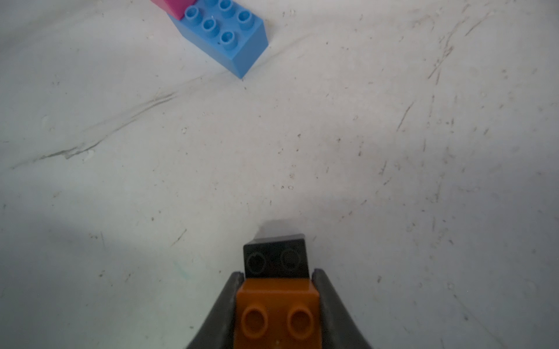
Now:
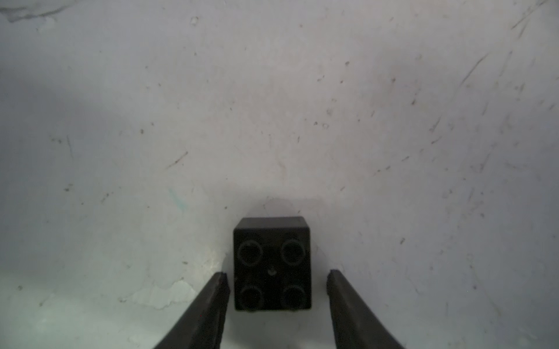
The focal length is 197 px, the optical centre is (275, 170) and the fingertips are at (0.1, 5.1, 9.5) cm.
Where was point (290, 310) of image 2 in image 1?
out of view
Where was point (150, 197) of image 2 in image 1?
[161, 272]
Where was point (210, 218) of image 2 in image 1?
[208, 283]
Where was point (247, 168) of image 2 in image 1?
[232, 234]
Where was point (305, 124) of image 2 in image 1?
[274, 189]
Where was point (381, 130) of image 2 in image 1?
[337, 182]
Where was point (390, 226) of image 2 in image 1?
[365, 266]
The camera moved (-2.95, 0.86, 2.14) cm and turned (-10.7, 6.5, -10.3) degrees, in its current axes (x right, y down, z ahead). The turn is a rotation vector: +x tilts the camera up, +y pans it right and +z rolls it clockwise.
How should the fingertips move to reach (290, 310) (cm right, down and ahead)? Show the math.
In image 1: out of view, so can't triangulate
Depth: about 7.8 cm
Right of the camera: about 0.6 cm
Down from the camera: about 5.2 cm
Offset = (right, down, depth) - fingertips = (0.6, 5.2, 7.8) - (0.1, 5.1, 9.5) = (0.5, 0.1, -1.7) cm
Between the fingers? yes
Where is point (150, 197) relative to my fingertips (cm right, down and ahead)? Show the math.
In image 1: (161, 272)
Lens distortion: small
With the camera's turn undone = (161, 272) rotated by (10.7, -6.5, 10.3) degrees = (124, 212)
Disparity in x = 124 - 150 = -26 px
Pixels from centre = 124 - 275 = -151 px
Depth = (focal length * move right - pixels from centre * move ahead) / disparity = (197 * (-2.95) - (-151) * 2.14) / (-26) = (-581.15 - (-323.14)) / (-26) = -258.01 / (-26) = 9.9 cm
Right of the camera = (x - centre x) * depth / focal length = (150 - 275) * 9.9 / 197 = -6.3 cm
Down from the camera = (y - centre y) * depth / focal length = (197 - 170) * 9.9 / 197 = 1.4 cm
Offset = (right, down, depth) - fingertips = (-6.3, 1.4, 9.9) - (0.1, 5.1, 9.5) = (-6.4, -3.7, 0.4) cm
Between the fingers? no
